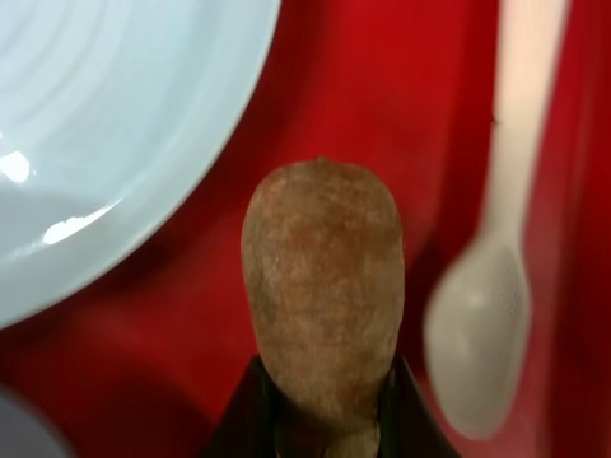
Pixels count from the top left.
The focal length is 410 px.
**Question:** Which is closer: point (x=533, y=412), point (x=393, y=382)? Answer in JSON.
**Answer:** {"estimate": "point (x=393, y=382)"}

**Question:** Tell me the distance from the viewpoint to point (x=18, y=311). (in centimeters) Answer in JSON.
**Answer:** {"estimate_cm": 10.1}

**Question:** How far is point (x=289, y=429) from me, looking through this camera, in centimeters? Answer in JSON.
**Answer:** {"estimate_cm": 8.1}

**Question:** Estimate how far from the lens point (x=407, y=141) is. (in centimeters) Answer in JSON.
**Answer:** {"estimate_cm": 11.9}

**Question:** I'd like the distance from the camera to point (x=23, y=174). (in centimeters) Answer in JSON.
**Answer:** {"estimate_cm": 10.5}

